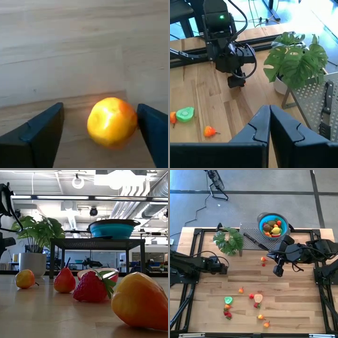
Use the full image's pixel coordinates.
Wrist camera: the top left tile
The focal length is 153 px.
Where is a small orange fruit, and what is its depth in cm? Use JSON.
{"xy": [112, 121], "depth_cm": 8.9}
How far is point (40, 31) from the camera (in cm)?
10.2
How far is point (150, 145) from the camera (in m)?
0.086
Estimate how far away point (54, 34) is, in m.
0.103
